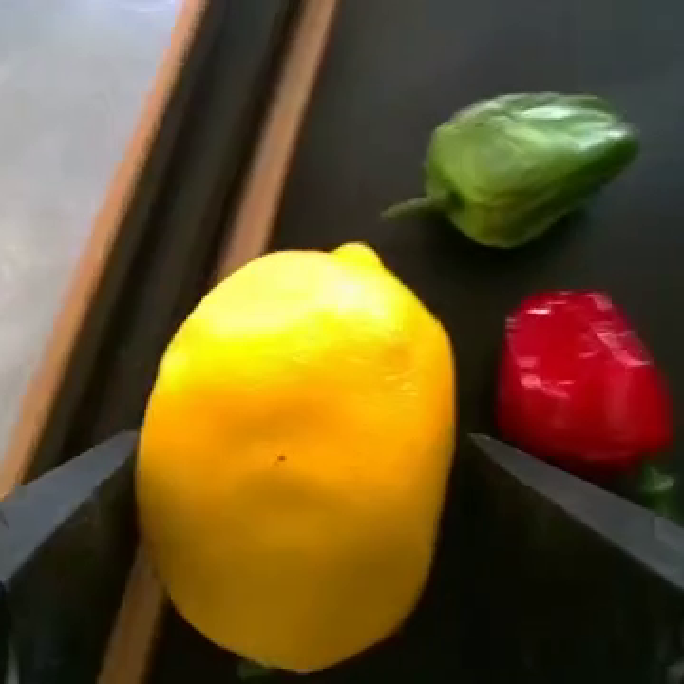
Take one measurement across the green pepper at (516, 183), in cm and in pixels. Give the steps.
Real span ≈ 3.0 cm
Edge pixels: (463, 111), (549, 227)
Span in pixels = √((549 − 463)² + (227 − 111)²) = 144 px
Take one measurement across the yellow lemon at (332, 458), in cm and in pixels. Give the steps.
Real span ≈ 4.7 cm
Edge pixels: (145, 421), (445, 481)
Span in pixels = √((445 − 145)² + (481 − 421)²) = 306 px
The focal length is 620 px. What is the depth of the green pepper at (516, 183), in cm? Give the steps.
Distance = focal length × real span ÷ span in pixels = 620 × 3.0 ÷ 144 = 12.9 cm
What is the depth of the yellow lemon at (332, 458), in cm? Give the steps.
Distance = focal length × real span ÷ span in pixels = 620 × 4.7 ÷ 306 = 9.5 cm
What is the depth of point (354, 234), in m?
0.15
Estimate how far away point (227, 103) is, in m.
0.15
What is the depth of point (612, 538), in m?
0.07
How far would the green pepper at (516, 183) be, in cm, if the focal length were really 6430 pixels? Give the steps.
Distance = focal length × real span ÷ span in pixels = 6430 × 3.0 ÷ 144 = 134.0 cm
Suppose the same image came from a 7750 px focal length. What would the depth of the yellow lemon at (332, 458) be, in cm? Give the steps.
Distance = focal length × real span ÷ span in pixels = 7750 × 4.7 ÷ 306 = 119.0 cm
